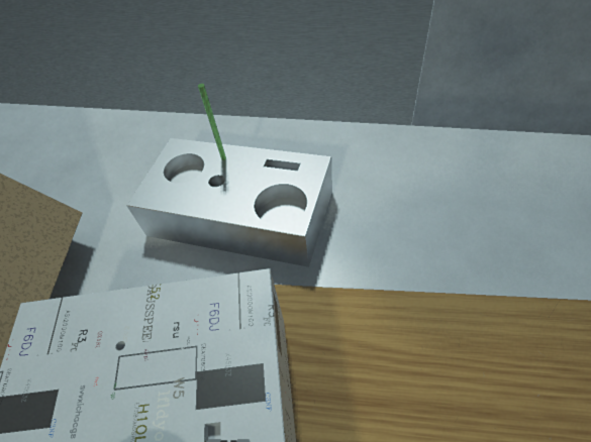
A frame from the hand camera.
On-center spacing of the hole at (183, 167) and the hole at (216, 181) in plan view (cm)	3.6 centimeters
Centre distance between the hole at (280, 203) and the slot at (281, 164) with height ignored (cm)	4.2 centimeters
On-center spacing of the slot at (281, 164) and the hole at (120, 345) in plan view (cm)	18.7 centimeters
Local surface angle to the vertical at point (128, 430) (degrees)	90°
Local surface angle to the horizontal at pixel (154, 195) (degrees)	0°
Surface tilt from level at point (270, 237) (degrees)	90°
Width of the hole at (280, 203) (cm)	4.2 centimeters
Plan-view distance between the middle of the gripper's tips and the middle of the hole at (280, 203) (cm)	18.7 centimeters
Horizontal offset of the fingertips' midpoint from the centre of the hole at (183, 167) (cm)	25.0 centimeters
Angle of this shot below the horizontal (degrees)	51°
